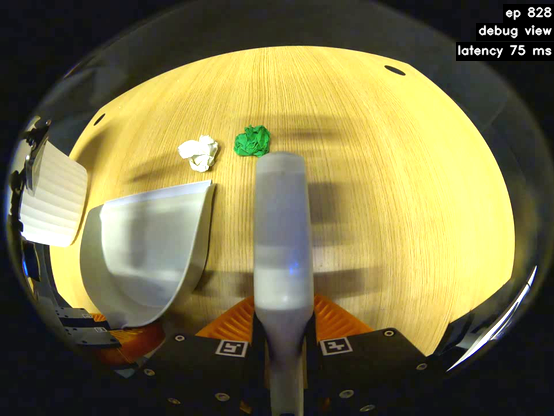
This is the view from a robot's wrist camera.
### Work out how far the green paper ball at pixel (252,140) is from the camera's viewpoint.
approximately 0.156m

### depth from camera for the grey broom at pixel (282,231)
approximately 0.107m

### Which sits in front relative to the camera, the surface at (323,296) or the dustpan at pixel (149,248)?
the surface at (323,296)

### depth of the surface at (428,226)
approximately 0.140m

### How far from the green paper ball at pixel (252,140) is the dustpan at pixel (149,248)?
approximately 0.158m

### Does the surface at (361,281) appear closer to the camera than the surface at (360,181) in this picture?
yes

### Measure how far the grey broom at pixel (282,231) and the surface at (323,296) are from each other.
approximately 0.069m

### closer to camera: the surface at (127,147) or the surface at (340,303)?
the surface at (340,303)

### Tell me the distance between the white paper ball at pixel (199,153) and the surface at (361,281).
approximately 0.192m

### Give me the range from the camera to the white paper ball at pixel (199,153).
approximately 0.152m

